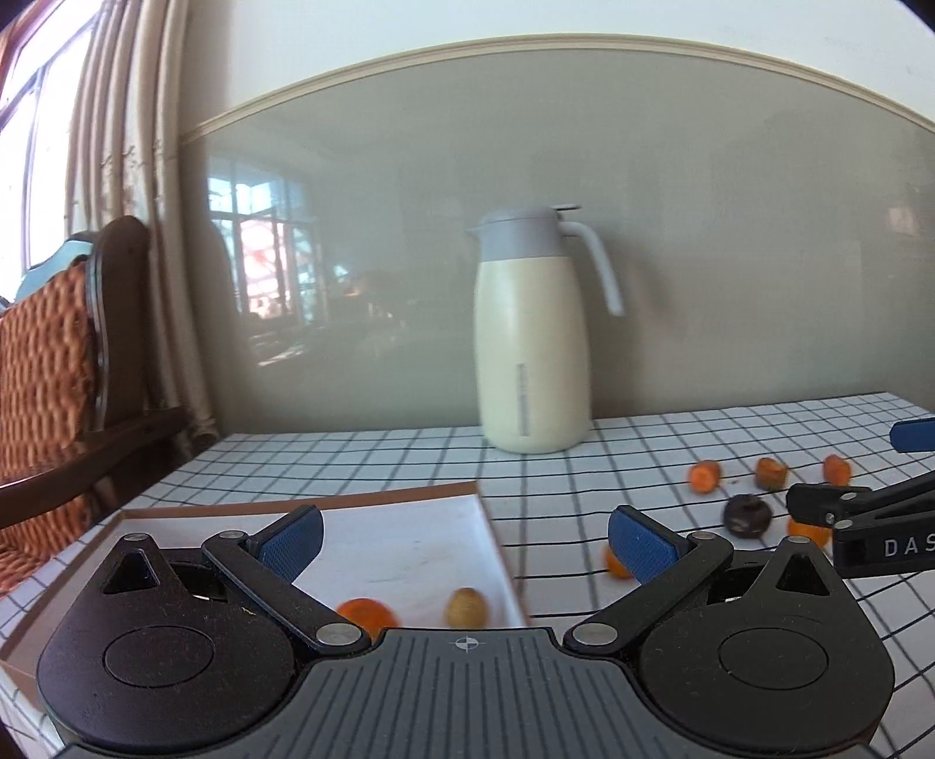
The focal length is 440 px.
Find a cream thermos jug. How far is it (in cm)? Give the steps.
Location: (530, 336)
Opposite edges: (544, 206), (553, 450)
Size in the image = sqrt((553 - 544)^2 + (450 - 206)^2) = 244 px
Physical size ≈ 26.8 cm
Depth = focal length * physical size / size in the image = 440 * 26.8 / 244 = 48.3 cm
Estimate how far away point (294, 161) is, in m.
0.566
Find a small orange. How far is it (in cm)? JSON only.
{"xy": [365, 612], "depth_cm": 21.4}
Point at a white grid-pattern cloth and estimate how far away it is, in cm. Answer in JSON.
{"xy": [550, 504], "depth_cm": 37.9}
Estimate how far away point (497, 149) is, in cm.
53.1
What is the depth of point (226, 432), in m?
0.704
